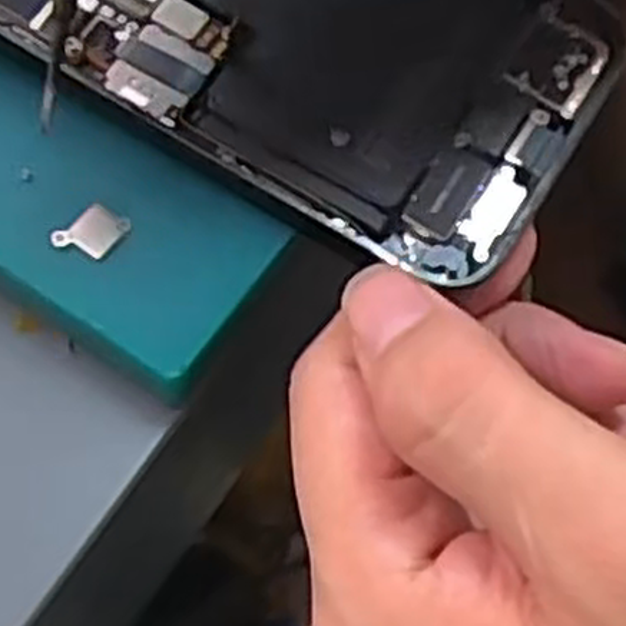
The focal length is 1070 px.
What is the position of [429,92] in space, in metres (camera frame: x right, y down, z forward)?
(0.023, -0.043, 0.215)

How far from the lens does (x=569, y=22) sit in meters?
0.225

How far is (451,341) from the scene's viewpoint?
16.6 cm

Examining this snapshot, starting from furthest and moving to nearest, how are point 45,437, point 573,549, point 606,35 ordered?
point 606,35
point 45,437
point 573,549

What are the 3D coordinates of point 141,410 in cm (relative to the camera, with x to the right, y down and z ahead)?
(-3.3, 1.9, 20.3)

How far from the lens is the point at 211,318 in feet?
0.640

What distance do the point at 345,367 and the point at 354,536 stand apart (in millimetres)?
33

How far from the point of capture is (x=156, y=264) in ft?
0.653

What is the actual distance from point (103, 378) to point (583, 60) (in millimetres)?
113

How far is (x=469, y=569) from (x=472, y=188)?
0.074 metres

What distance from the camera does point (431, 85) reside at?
0.706 feet

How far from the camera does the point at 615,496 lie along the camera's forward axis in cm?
15.1

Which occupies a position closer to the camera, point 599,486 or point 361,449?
point 599,486

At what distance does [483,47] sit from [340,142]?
1.52 inches

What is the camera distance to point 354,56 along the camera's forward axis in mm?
217

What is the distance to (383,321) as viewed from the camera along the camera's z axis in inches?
7.16

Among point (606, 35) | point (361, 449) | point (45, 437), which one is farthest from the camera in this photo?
point (606, 35)

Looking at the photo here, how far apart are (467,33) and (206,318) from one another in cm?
8.1

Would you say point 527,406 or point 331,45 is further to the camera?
point 331,45

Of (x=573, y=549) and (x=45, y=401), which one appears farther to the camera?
(x=45, y=401)

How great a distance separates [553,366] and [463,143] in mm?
46

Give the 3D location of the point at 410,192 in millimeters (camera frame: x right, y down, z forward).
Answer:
(18, -22, 203)

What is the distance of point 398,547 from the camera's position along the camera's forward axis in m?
0.171
